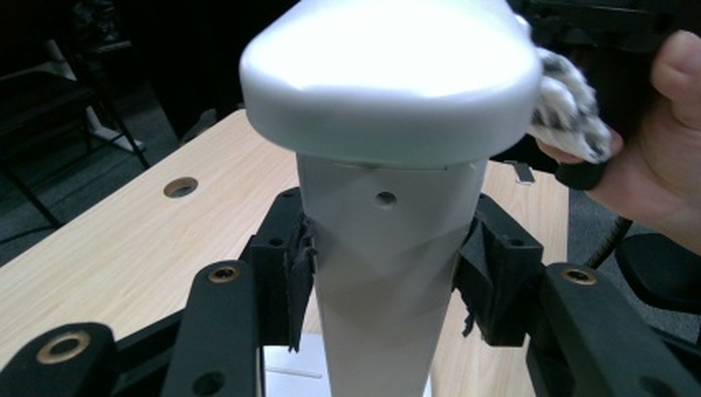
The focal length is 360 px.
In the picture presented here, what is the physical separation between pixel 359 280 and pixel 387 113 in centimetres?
5.0

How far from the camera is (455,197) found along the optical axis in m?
0.078

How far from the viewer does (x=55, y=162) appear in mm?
1670

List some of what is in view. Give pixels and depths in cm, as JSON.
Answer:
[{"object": "light bar", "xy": [389, 75], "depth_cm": 5.4}]

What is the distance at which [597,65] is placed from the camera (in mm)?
174

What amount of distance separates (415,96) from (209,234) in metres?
0.446

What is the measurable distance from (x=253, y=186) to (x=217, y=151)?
12.5 centimetres

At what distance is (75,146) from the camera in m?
1.782

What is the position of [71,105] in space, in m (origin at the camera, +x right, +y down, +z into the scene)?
(-1.011, -0.340, 1.290)

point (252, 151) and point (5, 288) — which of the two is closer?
point (5, 288)

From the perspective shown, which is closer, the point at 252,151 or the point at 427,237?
the point at 427,237

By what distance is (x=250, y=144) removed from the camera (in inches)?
24.13

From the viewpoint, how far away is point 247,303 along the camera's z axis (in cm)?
6.2

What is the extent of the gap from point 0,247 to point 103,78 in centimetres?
119.1

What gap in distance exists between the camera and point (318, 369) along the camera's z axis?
1.015 ft

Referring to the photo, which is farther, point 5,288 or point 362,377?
point 5,288

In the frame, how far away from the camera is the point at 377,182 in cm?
7.4

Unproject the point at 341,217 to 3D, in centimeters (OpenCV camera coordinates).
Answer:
(-0.2, 0.4, 8.1)
